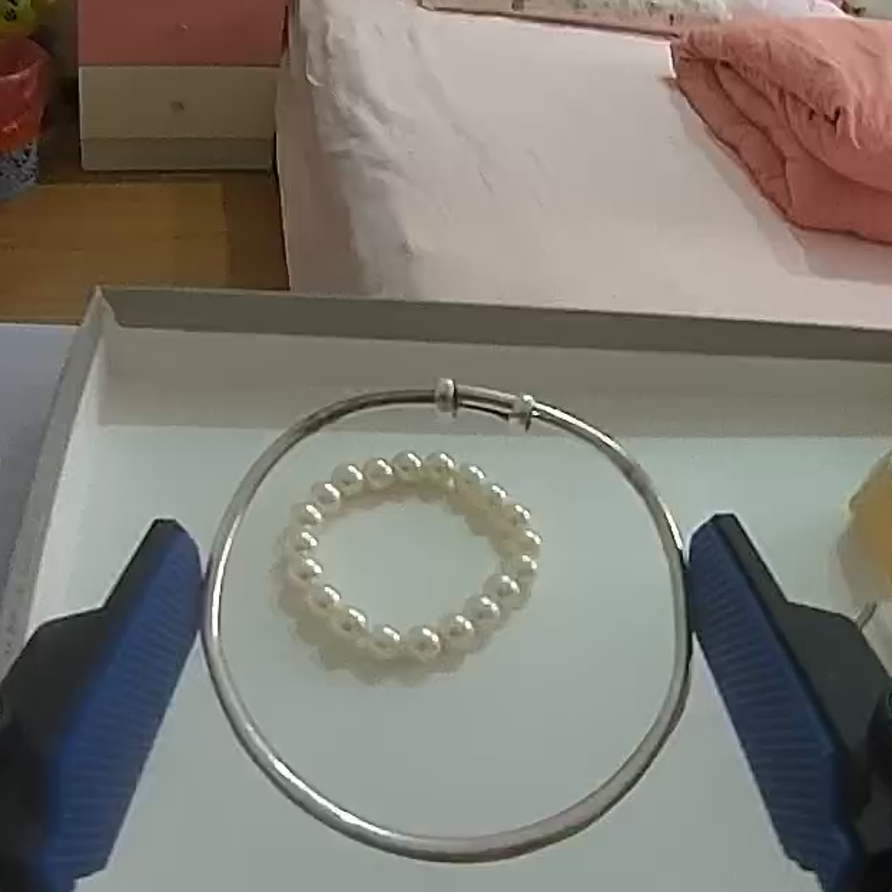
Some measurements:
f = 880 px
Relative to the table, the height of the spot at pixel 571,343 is 2 centimeters.
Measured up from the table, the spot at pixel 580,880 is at 0 centimeters.
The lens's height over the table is 19 centimeters.
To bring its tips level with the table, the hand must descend 9 centimeters.
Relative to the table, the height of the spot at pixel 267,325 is 2 centimeters.
